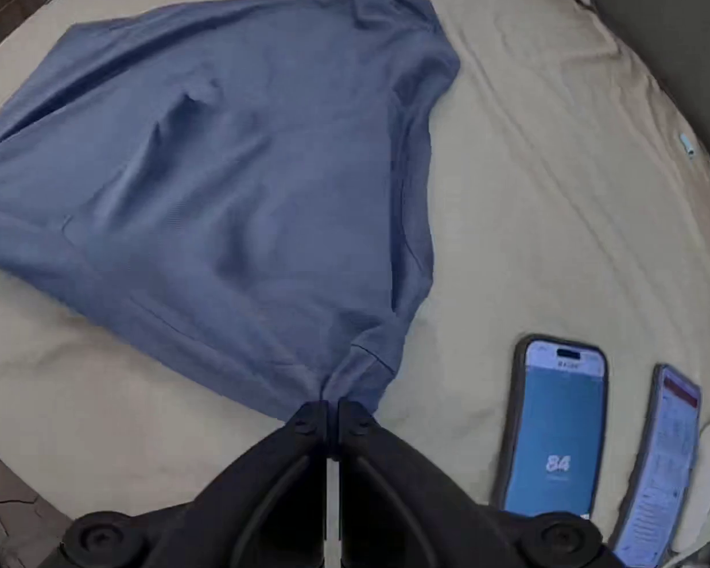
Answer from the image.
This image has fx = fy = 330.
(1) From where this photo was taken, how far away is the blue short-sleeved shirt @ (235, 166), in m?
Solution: Around 0.208 m
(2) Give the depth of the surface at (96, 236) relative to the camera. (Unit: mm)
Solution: Around 174 mm
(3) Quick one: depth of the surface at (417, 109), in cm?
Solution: Around 25.2 cm
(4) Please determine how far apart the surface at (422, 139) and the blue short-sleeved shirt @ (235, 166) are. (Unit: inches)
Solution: Around 5.7 in
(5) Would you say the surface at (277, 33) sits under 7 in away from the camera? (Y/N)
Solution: N
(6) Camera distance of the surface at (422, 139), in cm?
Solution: Around 24.1 cm
